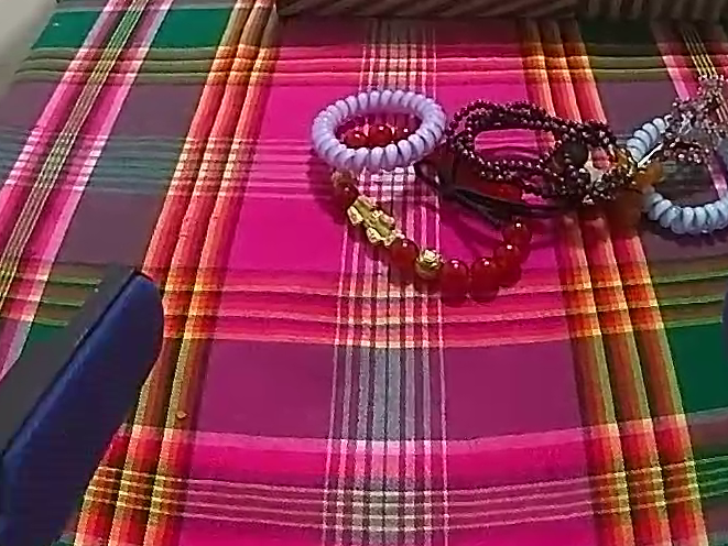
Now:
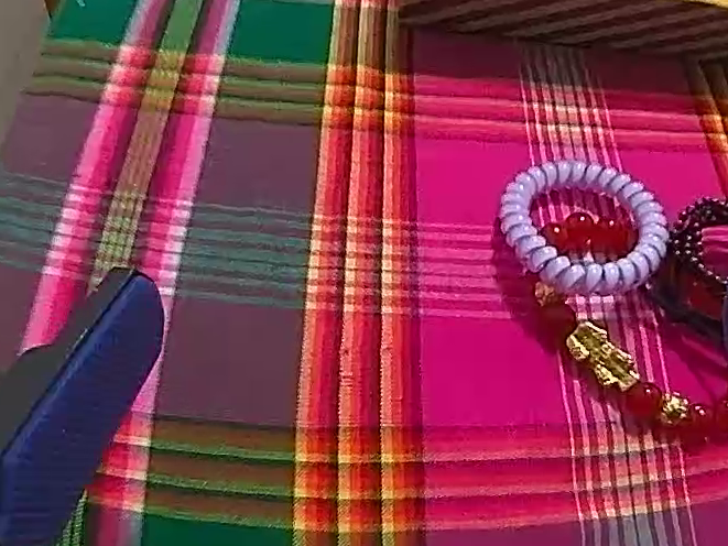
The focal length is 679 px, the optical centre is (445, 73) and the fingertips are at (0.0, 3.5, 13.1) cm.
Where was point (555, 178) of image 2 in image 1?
[366, 102]
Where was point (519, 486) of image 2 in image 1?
[291, 313]
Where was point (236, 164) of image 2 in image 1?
[140, 111]
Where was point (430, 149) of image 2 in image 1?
[280, 93]
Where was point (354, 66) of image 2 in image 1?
[237, 46]
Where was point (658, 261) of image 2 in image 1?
[425, 149]
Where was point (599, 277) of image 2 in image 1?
[364, 158]
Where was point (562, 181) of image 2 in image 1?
[371, 104]
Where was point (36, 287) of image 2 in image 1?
out of view
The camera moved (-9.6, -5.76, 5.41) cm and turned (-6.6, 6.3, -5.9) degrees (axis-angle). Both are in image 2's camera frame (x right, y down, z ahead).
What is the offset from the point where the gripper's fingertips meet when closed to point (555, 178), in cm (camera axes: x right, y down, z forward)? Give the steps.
In image 1: (366, 102)
Lens distortion: small
Corrected for the turn = (366, 102) rotated by (6.6, -6.3, 5.9) degrees = (290, 11)
Parallax in x = 290 - 555 = -265 px
Pixels from centre = 290 - 445 = -155 px
Depth = (focal length * move right - pixels from centre * move ahead) / parallax = (679 * (-9.6) - (-155) * 5.41) / (-265) = (-6518.4 - (-838.55)) / (-265) = -5679.85 / (-265) = 21.4 cm
Right of the camera = (x - centre x) * depth / focal length = (555 - 445) * 21.4 / 679 = 3.5 cm
Down from the camera = (y - centre y) * depth / focal length = (178 - 73) * 21.4 / 679 = 3.3 cm
Offset = (right, down, depth) - fingertips = (3.5, 3.3, 21.4) - (0.0, 3.5, 13.1) = (3.5, -0.2, 8.3) cm
Would closing now pinch that exact spot? no
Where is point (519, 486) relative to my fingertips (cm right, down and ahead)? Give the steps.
In image 1: (291, 313)
Lens distortion: too large to triangulate
Depth ~ 14.7 cm
Right of the camera ~ 1.8 cm
Down from the camera ~ 10.3 cm
Offset = (right, down, depth) - fingertips = (1.8, 10.3, 14.7) - (0.0, 3.5, 13.1) = (1.8, 6.8, 1.6) cm
Would closing now pinch that exact spot? no
